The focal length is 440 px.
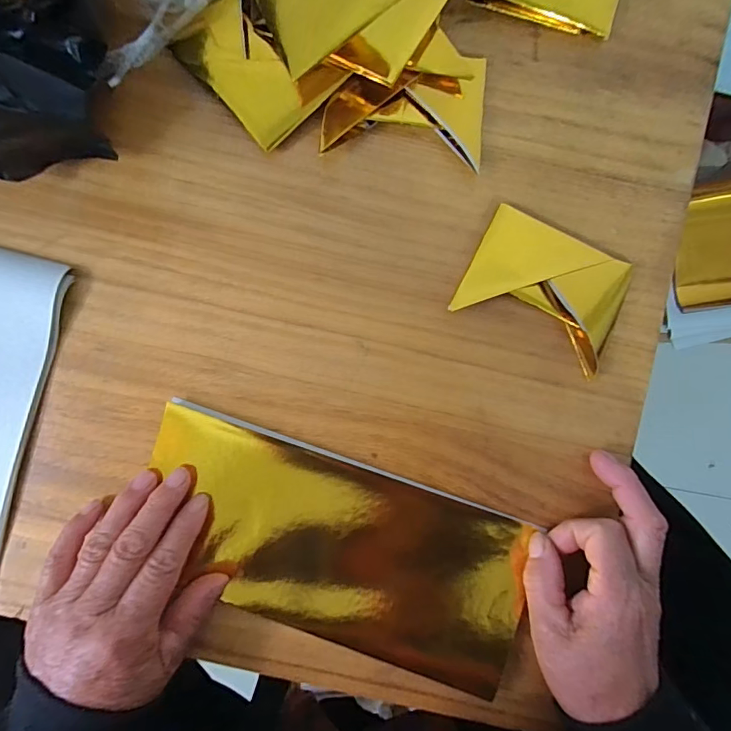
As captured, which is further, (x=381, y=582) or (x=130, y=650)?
(x=381, y=582)

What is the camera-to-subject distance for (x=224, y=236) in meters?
0.285

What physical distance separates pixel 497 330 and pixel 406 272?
6.9 cm

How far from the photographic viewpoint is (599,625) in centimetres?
22.9

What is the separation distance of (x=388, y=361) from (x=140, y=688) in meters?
0.224

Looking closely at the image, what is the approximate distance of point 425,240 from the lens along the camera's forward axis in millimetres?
279

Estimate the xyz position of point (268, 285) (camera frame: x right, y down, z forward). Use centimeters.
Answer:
(-6.1, -5.1, 28.3)

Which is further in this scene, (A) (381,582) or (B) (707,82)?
(A) (381,582)

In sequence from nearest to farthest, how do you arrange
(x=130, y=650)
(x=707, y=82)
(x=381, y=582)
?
(x=130, y=650) < (x=707, y=82) < (x=381, y=582)

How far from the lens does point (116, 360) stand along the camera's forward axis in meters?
0.287

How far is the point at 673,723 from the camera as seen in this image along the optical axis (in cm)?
23.6

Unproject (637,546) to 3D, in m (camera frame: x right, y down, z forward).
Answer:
(0.153, 0.101, 0.243)

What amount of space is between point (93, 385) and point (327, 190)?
193 millimetres

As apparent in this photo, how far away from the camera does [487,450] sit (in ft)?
0.914

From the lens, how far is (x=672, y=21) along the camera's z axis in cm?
26.8

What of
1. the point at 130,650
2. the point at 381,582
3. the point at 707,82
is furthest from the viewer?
the point at 381,582

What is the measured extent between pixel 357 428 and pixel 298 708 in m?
0.254

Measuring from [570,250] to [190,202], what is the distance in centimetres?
24.0

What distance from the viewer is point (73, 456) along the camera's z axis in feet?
0.941

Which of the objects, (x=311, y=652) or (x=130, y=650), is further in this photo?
(x=311, y=652)

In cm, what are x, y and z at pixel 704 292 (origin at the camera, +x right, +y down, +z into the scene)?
(54.3, -11.8, 67.7)

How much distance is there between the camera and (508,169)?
27.5cm

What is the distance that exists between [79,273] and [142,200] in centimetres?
6.1
